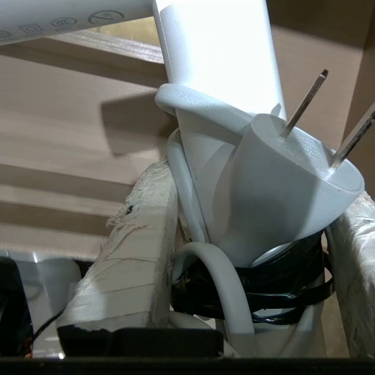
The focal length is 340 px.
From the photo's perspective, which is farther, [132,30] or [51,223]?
[132,30]

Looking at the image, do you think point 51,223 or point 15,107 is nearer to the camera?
point 51,223

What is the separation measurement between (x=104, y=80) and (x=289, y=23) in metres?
0.28

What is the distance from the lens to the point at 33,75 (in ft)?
1.54

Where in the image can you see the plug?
(292, 172)

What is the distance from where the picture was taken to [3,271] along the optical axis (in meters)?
0.53

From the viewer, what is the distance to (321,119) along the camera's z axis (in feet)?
1.68

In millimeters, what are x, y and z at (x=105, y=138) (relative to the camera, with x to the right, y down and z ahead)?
(-113, -69, 487)

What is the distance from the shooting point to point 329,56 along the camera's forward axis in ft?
1.63

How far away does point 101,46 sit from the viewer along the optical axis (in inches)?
14.42

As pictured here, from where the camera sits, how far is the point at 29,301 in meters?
0.55

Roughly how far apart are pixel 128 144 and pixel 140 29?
0.506 ft

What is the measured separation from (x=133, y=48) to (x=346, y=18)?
0.34m

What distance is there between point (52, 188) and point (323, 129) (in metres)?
0.40

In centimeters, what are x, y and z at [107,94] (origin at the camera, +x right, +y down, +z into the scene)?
(-11.0, -12.9, 47.9)

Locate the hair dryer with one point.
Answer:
[219, 52]

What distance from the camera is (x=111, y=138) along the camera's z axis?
488 mm

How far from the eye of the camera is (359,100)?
0.48 meters
